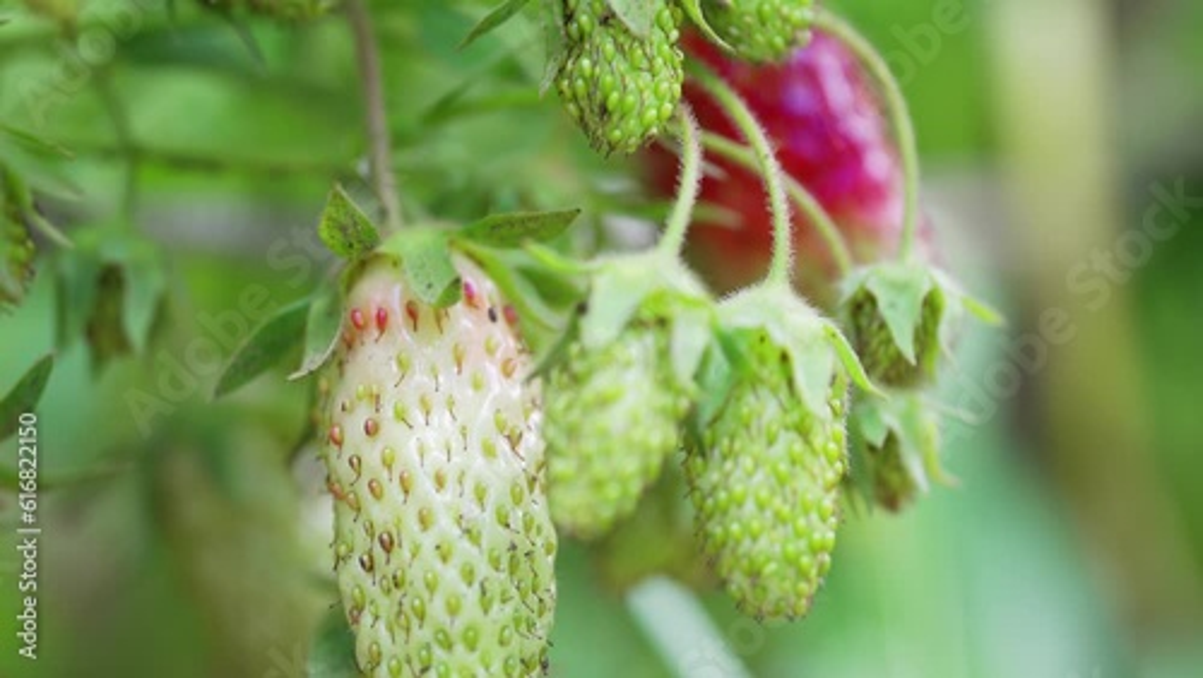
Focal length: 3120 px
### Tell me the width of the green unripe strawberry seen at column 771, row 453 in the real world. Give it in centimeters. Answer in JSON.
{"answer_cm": 0.9}

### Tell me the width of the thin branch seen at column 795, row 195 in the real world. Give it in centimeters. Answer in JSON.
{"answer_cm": 0.1}

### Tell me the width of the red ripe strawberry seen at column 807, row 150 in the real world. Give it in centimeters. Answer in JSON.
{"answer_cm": 1.9}

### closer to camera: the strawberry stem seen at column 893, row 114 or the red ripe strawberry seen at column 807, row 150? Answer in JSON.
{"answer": "strawberry stem"}

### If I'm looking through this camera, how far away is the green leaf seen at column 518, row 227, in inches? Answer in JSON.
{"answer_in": 7.0}

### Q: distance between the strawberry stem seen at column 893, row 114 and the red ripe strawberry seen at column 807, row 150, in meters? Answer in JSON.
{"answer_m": 0.033}

